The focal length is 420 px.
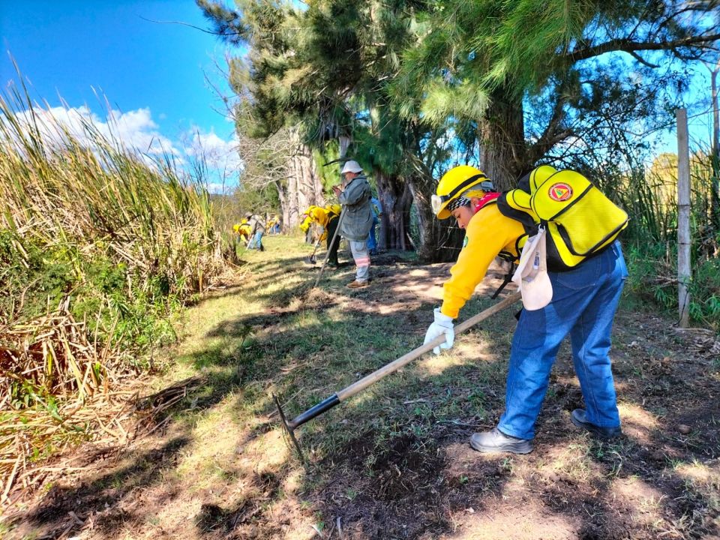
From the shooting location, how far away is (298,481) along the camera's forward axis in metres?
2.12

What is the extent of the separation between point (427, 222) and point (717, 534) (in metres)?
6.58

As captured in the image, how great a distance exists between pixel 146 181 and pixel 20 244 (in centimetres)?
226

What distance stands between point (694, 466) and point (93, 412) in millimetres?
3467

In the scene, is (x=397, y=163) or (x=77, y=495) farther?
(x=397, y=163)

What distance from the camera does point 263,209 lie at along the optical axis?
84.8 feet

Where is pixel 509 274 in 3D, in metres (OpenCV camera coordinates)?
(0.78, 0.03, 2.17)

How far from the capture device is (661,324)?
380 cm

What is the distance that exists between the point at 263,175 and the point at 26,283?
18.6m

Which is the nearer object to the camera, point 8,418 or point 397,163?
point 8,418

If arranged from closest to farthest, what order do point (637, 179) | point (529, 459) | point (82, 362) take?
point (529, 459), point (82, 362), point (637, 179)

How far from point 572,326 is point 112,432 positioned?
2.82 metres

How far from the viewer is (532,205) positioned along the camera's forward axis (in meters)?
1.78

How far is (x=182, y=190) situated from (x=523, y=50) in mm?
5313

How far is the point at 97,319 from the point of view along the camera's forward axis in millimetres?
3275

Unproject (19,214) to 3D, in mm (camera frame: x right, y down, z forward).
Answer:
(-3113, -503, 3816)

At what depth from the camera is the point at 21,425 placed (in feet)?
8.10

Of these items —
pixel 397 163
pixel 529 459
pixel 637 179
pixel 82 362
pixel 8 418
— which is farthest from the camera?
pixel 397 163

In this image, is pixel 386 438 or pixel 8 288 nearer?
pixel 386 438

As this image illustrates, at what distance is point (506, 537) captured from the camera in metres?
1.64

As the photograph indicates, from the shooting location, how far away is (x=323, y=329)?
430 cm

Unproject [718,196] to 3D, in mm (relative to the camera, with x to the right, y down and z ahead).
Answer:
(3386, -690, 3943)

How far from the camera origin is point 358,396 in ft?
9.26
